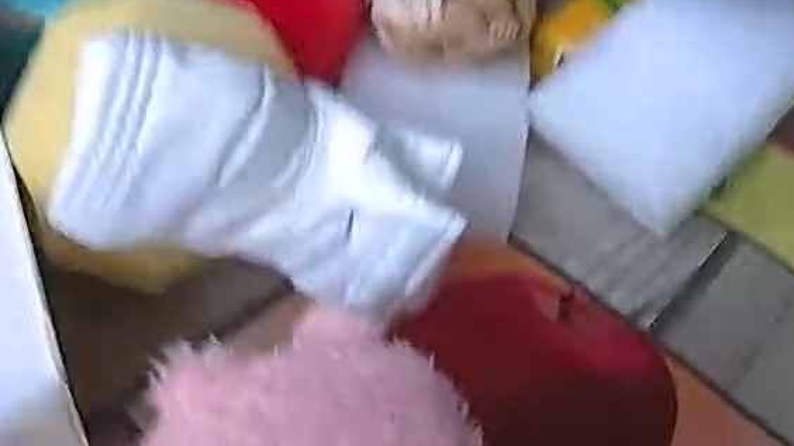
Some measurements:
1. If the photo were flipped vertically, which side would the yellow plush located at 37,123 be on, right or left?
left
2. To slide the yellow plush to the nearest side edge of the photo, which way should it move, left or right?
left
3. To shove the white cloth located at 193,148 toward the middle of the image, which side of it do you press on, left or right?
left
